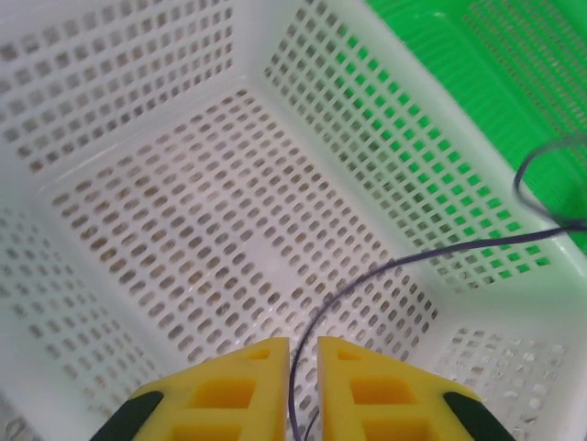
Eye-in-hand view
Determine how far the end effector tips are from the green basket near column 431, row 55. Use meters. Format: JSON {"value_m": 0.403}
